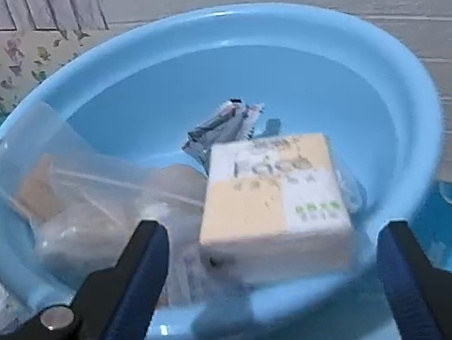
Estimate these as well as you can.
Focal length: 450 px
**After spinning the image a full circle, would the light blue basin at (397, 85) lie right or left of centre? Format: JSON**
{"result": "right"}

**Would tapping the light blue basin at (397, 85) from the right move it closer to the middle of the image? Format: JSON**
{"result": "yes"}

